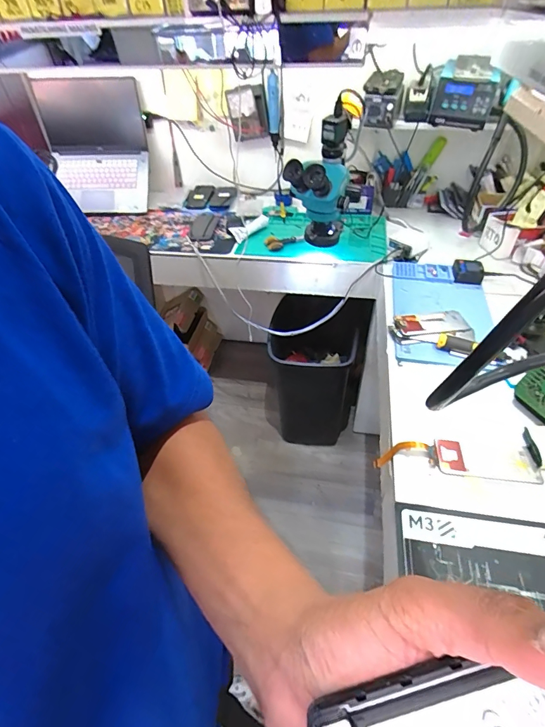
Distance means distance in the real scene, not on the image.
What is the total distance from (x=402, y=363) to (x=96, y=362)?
69.7cm

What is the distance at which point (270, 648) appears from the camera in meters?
0.180

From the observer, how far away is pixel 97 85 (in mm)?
1193

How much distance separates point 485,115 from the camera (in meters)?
0.938

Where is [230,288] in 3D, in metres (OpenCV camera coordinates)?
(-0.131, -0.232, 1.208)

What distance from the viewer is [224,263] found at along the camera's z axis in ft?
3.759

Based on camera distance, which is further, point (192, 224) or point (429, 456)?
point (192, 224)

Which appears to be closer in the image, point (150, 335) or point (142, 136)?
point (150, 335)

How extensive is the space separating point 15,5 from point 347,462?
165.4 centimetres

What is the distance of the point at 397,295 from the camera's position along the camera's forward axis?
1.011 m

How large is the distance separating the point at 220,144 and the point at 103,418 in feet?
4.168

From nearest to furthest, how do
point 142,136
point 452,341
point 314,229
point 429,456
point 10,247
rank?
point 10,247 < point 429,456 < point 452,341 < point 314,229 < point 142,136

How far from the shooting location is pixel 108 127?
126.8cm

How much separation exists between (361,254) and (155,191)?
2.619 ft

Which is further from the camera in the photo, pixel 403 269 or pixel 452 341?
pixel 403 269

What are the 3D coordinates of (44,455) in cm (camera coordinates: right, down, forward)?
(-10.0, 4.0, 16.9)

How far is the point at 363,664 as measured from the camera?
5.79 inches

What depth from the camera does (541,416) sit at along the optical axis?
671mm

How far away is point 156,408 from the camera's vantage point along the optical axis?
287mm

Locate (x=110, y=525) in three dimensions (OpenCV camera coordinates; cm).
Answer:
(-8.2, 8.2, 19.5)

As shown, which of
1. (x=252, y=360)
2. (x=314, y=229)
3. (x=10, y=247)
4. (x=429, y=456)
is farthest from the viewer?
(x=252, y=360)

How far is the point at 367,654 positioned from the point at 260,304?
5.320 feet

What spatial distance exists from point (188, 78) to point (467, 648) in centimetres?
136.8
